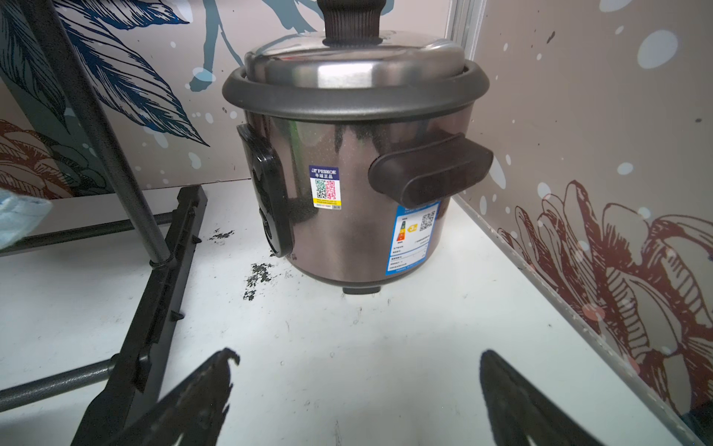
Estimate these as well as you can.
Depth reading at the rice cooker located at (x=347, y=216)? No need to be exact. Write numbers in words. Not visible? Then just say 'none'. Eighteen centimetres.
